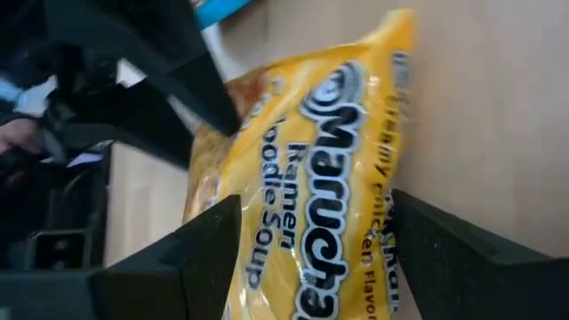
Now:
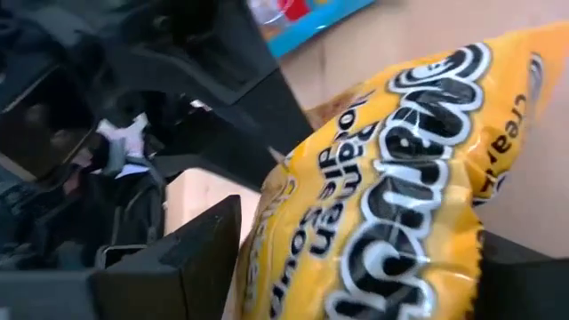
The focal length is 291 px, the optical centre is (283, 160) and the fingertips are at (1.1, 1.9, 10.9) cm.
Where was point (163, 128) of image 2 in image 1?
[73, 96]
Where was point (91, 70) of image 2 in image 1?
out of view
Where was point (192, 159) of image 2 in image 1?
[108, 131]
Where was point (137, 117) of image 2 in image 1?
[48, 78]
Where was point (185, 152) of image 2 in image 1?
[99, 122]
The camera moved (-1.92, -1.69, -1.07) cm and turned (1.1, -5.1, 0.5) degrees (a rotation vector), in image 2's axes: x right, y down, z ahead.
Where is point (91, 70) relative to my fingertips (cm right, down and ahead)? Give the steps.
Same point in image 1: out of view, so can't triangulate
Depth ≈ 12.3 cm
Right of the camera ≈ -8.3 cm
Down from the camera ≈ -3.9 cm
Offset = (right, down, depth) − fingertips = (-8.3, -3.9, 12.3) − (1.1, 1.9, 10.9) = (-9.4, -5.8, 1.4) cm
Would closing now pinch that exact spot? no
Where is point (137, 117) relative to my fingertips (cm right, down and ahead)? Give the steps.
Same point in image 1: (48, 78)
Lens distortion: small
With the camera's turn undone = (48, 78) rotated by (-1.1, 5.1, -0.5) degrees = (88, 91)
Shift in x = 88 − 137 = -49 px
Pixels from centre = 88 − 283 = -195 px
Depth = (focal length × move right − pixels from centre × move ahead) ÷ shift = (291 × (-1.92) − (-195) × (-1.07)) ÷ (-49) = (-558.72 − 208.65) ÷ (-49) = -767.37 ÷ (-49) = 15.7 cm
Right of the camera = (x − centre x) × depth ÷ focal length = (137 − 283) × 15.7 ÷ 291 = -7.9 cm
Down from the camera = (y − centre y) × depth ÷ focal length = (117 − 160) × 15.7 ÷ 291 = -2.3 cm
Offset = (right, down, depth) − fingertips = (-7.9, -2.3, 15.7) − (1.1, 1.9, 10.9) = (-9.0, -4.2, 4.8) cm
Would closing now pinch that exact spot? no
